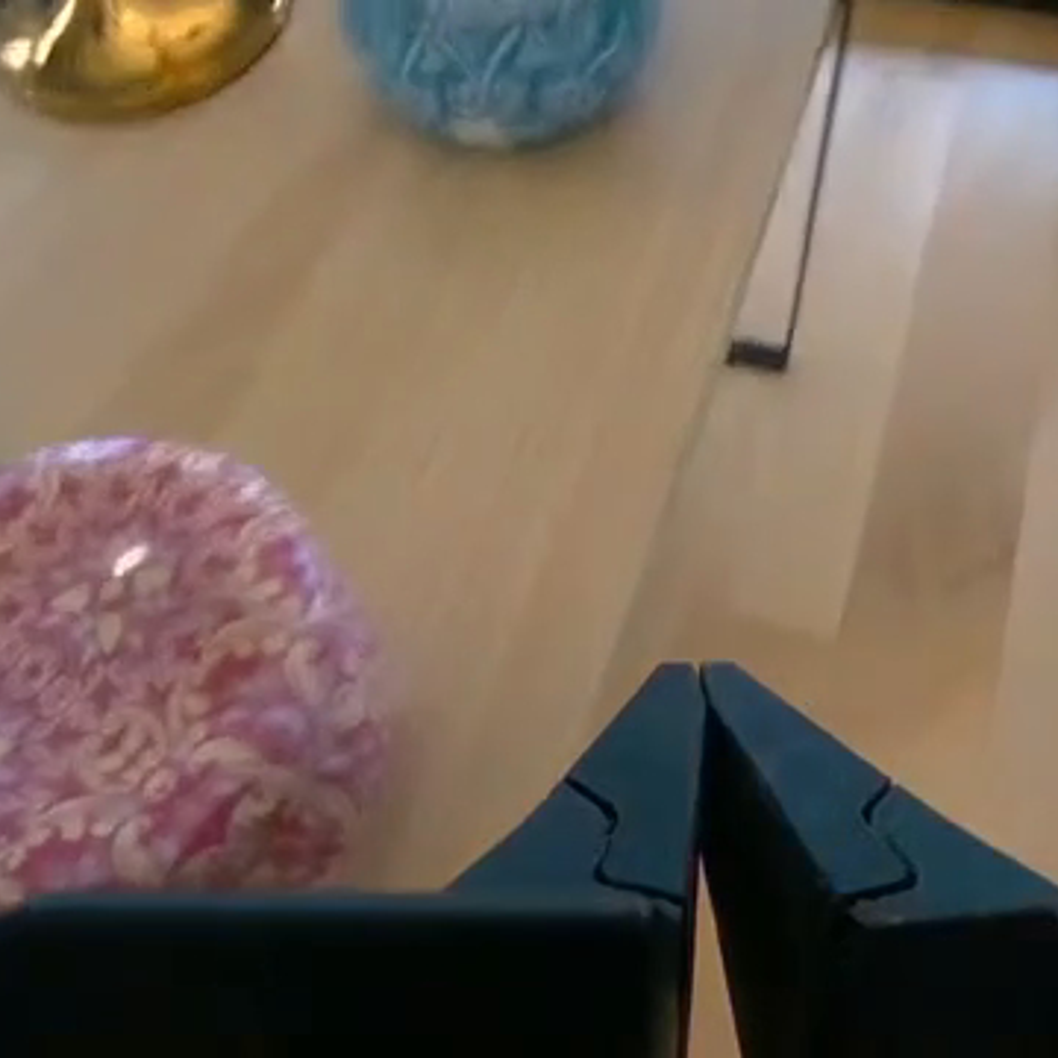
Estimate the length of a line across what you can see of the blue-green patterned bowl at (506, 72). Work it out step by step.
Physical span ≈ 4.8 cm
Opposite edges: (368, 73), (639, 73)
Span in pixels = 639 - 368 = 271 px
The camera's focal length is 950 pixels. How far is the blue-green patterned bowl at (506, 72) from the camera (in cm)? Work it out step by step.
Depth = focal length · physical span / span in pixels = 950 · 4.8 / 271 = 16.8 cm
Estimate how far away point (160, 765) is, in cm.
8.9
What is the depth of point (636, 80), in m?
0.19
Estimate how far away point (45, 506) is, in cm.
10.7
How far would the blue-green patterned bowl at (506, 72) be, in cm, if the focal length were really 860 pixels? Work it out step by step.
Depth = focal length · physical span / span in pixels = 860 · 4.8 / 271 = 15.2 cm
